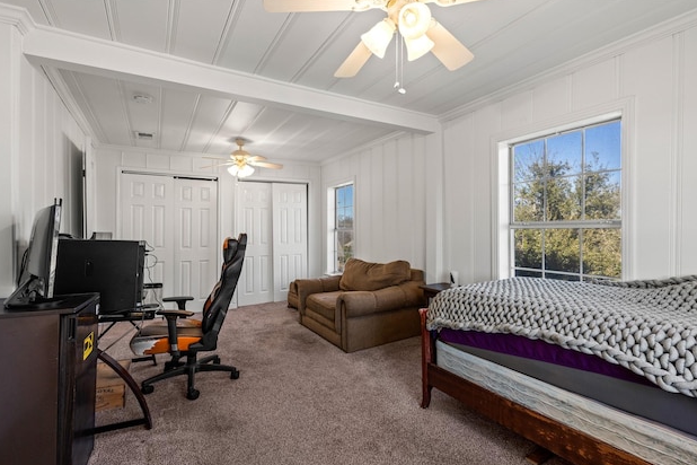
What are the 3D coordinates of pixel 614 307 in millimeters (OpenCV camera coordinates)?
(1257, 356, 1559)

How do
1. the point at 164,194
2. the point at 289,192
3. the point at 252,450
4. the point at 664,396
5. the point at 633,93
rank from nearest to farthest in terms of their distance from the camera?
the point at 664,396 → the point at 252,450 → the point at 633,93 → the point at 164,194 → the point at 289,192

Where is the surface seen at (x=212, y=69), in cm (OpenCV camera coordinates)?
(-103, -123, 247)

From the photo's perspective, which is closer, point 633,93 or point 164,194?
point 633,93

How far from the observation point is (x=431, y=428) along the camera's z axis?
202cm

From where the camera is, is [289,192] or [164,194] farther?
[289,192]

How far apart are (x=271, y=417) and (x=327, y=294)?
7.00ft

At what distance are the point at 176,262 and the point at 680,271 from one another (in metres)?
5.65

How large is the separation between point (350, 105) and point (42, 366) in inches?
111

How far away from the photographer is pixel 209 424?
2.08 m

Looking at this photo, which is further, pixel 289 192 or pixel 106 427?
pixel 289 192

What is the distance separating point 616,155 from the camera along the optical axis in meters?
2.42

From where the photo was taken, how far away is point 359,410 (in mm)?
2244

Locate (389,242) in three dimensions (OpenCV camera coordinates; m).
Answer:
(0.56, 0.13, 4.49)

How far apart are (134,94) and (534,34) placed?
10.6 feet

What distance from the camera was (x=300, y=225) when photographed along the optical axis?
6069 mm

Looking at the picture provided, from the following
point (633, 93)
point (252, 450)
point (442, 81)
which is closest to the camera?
point (252, 450)

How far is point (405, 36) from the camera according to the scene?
144 centimetres

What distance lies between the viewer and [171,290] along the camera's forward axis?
5.07 metres

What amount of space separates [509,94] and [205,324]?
3266mm

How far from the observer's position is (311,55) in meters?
2.35

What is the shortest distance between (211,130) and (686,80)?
429 cm

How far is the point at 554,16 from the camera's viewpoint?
6.47ft
